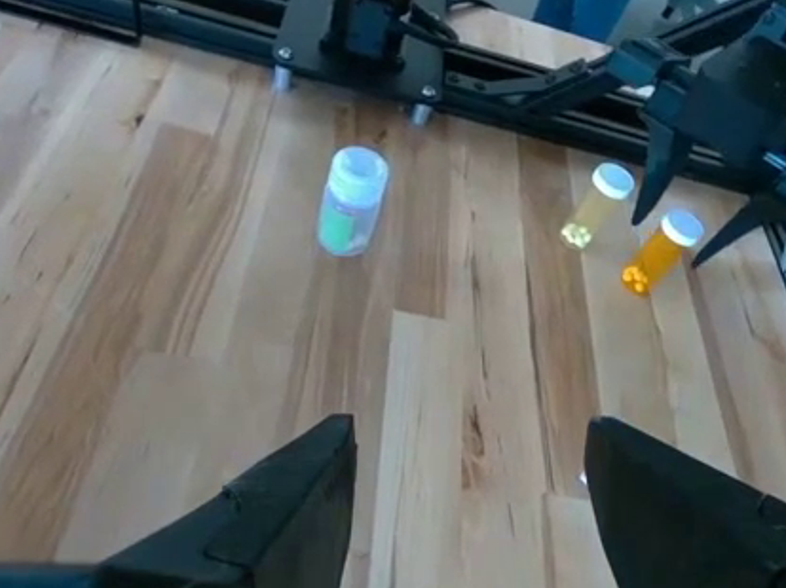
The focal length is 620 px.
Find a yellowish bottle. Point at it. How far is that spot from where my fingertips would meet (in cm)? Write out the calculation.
Where the fingertips would meet: pixel (484, 446), depth ~ 11.0 cm
Yellowish bottle: pixel (678, 236), depth ~ 39.9 cm
Ahead = object depth - fingertip depth = 39.9 - 11.0 = 28.9 cm
Right of the fingertips ~ 15.3 cm
Down from the fingertips ~ -8.6 cm
Total distance = sqrt(ahead**2 + right**2 + down**2) = sqrt(28.9**2 + 15.3**2 + (-8.6)**2) = 33.8 cm
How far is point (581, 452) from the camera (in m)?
0.345
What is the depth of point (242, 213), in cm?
37.1
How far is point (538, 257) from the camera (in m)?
0.421
